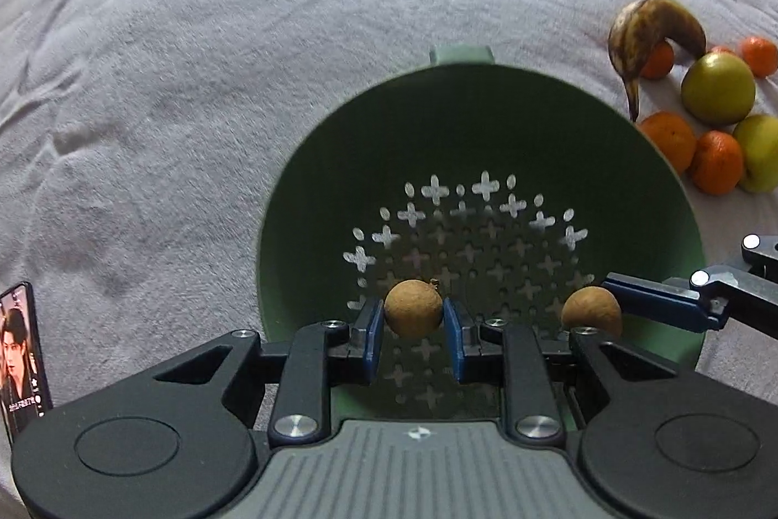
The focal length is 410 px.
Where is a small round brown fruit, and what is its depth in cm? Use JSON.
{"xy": [413, 309], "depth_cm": 14.2}
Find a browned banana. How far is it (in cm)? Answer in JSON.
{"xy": [653, 32], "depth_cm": 25.3}
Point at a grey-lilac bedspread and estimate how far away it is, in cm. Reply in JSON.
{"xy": [250, 32], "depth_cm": 31.4}
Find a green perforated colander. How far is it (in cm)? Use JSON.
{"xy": [471, 115], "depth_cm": 21.6}
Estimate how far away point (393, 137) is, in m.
0.21
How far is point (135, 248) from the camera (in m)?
0.23
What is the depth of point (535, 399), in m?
0.07
